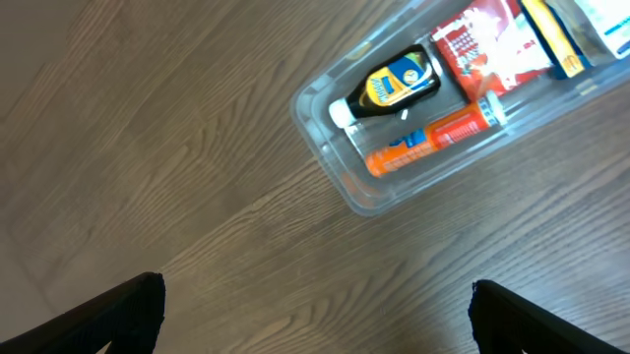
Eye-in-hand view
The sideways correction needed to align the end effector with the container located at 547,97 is nine inches to the right.
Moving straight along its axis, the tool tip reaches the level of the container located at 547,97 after ten inches.
